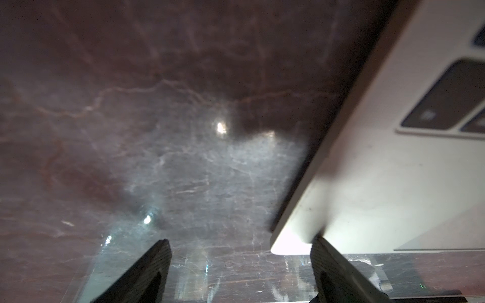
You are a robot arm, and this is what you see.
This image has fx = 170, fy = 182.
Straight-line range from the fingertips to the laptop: 7.4 centimeters.
